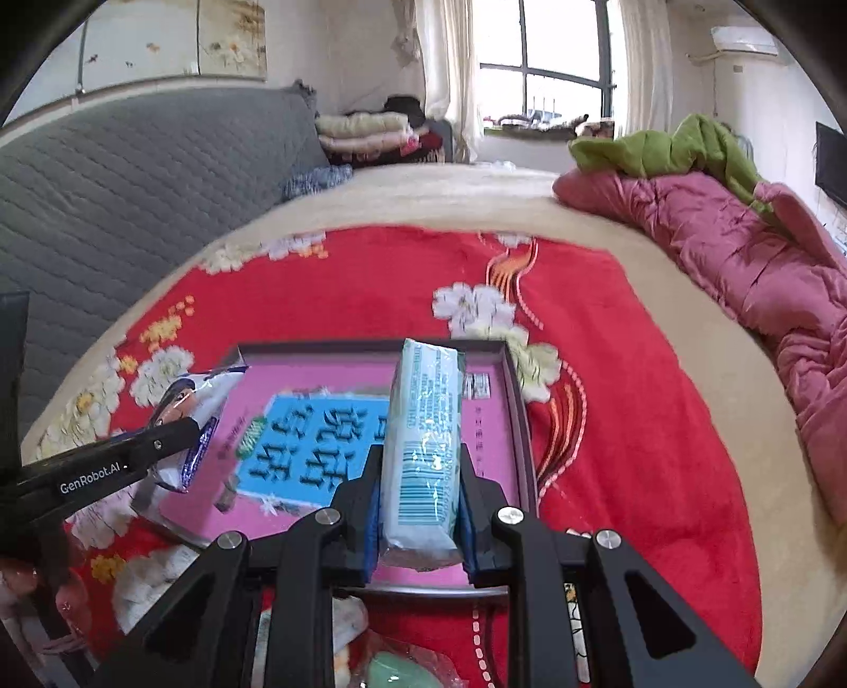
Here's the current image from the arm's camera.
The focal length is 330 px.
> Determine the physical width of the tissue pack. (Unit: cm)
2.3cm
> Distance between the pink-and-blue printed sheet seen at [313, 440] and the tissue pack seen at [423, 440] please
(Unit: cm)
19.0cm
> closest to cam between the pink-and-blue printed sheet and the tissue pack?
the tissue pack
